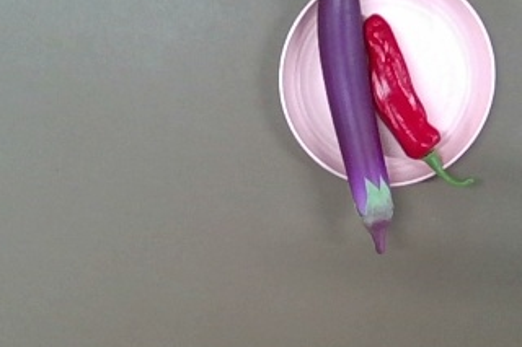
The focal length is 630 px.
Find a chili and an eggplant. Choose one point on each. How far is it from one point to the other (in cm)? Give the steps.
Chili: pixel (398, 105), depth ≈ 56.6 cm
Eggplant: pixel (340, 20), depth ≈ 53.7 cm
Offset in the image plane ≈ 8.7 cm
Depth offset = 56.6 - 53.7 = 2.9 cm
Straight-line distance = sqrt(offset in the image plane^2 + depth offset^2) = sqrt(8.7^2 + 2.9^2) = 9.2 cm
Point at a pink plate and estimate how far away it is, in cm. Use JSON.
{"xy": [441, 35], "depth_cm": 59.1}
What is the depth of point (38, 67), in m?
0.593
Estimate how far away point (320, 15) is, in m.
0.544
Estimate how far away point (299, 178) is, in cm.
62.1
